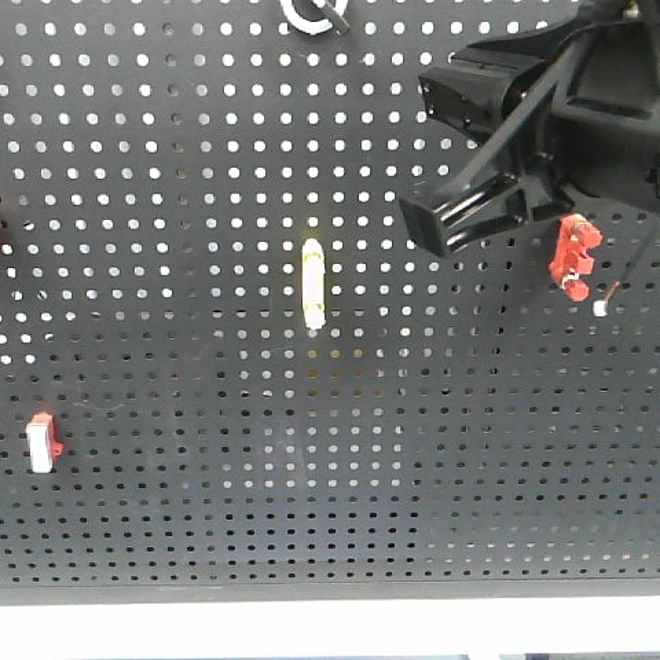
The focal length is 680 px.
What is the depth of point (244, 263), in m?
0.432
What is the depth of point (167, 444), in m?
0.492
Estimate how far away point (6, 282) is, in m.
0.436
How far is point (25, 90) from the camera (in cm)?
38.3
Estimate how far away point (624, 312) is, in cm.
45.6
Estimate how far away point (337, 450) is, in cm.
49.7
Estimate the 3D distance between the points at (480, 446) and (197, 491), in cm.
21.4
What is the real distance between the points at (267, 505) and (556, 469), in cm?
22.0
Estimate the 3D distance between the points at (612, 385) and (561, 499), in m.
0.101
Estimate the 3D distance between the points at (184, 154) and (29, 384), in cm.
19.8
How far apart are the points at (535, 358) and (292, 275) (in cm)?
18.0
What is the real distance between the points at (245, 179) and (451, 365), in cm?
18.8
